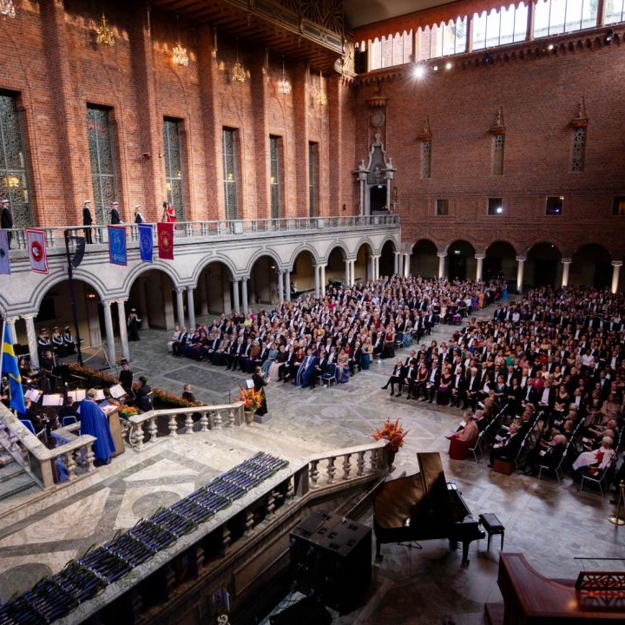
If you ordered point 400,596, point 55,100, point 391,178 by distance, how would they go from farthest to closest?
1. point 391,178
2. point 55,100
3. point 400,596

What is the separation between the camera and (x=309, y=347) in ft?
54.8

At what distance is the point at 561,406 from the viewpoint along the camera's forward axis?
11.7 metres

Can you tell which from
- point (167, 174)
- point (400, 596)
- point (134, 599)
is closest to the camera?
point (134, 599)

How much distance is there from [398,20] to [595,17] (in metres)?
11.8

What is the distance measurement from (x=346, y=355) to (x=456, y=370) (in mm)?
3746

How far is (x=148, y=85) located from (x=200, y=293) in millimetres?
10707

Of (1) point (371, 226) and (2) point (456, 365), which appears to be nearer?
(2) point (456, 365)

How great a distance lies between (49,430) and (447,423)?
922 cm

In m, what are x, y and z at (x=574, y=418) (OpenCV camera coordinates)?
(5.58, 2.27, 10.63)

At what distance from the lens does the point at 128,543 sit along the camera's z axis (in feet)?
18.5

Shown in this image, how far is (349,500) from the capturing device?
8668 mm

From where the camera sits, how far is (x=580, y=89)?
95.0 feet

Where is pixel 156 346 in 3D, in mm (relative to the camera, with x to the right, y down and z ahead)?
(-6740, 1486, 21707)

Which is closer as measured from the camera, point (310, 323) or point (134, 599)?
point (134, 599)

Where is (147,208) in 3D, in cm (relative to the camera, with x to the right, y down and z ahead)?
(-770, -483, 2346)

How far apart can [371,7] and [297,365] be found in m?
28.3

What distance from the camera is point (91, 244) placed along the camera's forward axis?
18042mm

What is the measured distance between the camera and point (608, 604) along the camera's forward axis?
4744 mm

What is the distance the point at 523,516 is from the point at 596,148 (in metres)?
27.5

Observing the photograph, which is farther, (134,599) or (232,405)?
(232,405)

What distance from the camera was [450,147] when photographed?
111ft

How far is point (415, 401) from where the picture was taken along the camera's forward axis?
14.6m
